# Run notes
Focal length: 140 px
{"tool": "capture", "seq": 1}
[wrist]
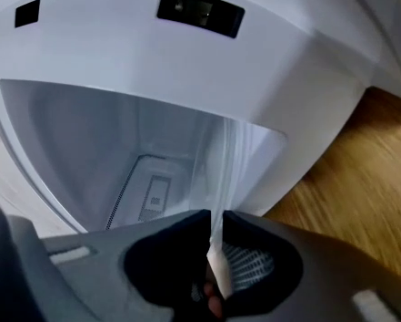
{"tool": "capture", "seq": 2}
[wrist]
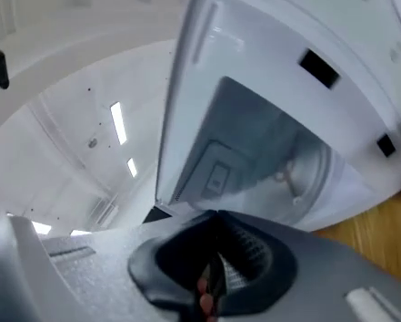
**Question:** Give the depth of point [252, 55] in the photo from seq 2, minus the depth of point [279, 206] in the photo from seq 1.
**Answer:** -0.05 m.

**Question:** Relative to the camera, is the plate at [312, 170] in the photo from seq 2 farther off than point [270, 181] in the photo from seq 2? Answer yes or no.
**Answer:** No.

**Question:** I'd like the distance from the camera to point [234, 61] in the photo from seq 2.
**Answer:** 0.06 m.

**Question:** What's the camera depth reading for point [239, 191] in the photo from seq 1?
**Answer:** 0.11 m.

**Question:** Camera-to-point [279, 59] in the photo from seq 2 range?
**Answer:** 0.05 m.

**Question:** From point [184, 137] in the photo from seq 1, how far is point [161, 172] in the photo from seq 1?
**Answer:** 0.12 m.

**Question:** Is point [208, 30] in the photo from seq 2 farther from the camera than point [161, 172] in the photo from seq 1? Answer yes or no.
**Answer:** No.

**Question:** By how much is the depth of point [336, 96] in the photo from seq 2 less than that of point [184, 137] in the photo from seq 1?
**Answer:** 0.34 m.

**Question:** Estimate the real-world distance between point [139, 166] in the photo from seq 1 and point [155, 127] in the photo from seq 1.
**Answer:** 0.12 m.

